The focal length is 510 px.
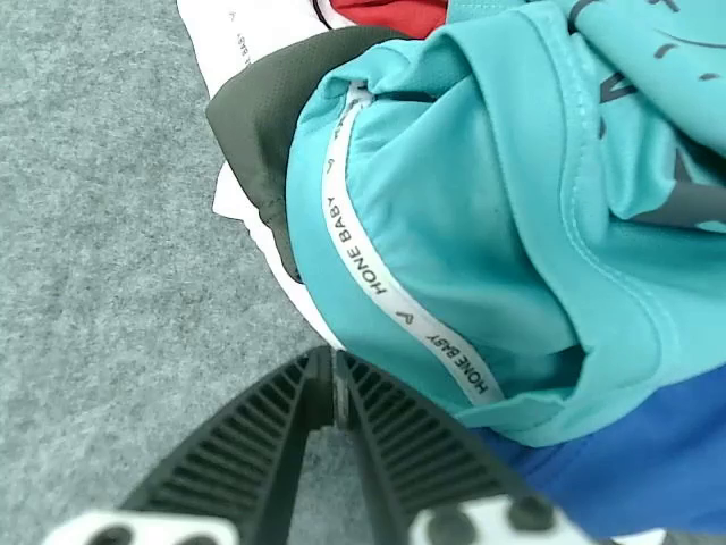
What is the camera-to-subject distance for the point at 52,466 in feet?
0.49

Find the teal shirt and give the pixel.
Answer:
(454, 227)

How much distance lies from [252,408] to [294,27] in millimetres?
168

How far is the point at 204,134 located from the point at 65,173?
0.05 meters

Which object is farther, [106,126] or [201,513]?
[106,126]

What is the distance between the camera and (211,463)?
0.09m

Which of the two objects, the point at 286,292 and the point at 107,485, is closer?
the point at 107,485

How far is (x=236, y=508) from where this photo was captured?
8.2 centimetres

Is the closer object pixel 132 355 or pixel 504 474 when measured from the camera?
pixel 504 474

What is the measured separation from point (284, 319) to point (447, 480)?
3.85 inches

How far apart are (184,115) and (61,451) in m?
0.12

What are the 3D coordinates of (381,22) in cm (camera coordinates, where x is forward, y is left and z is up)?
(22.6, -0.9, 11.1)

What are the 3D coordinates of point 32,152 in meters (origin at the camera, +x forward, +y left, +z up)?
(0.185, 0.119, 0.044)

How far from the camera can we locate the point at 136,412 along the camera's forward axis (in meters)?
0.16

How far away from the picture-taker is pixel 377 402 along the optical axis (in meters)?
0.11

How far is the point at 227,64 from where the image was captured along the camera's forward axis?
0.670 feet

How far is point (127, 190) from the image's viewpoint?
0.604 ft

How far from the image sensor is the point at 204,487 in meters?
0.09
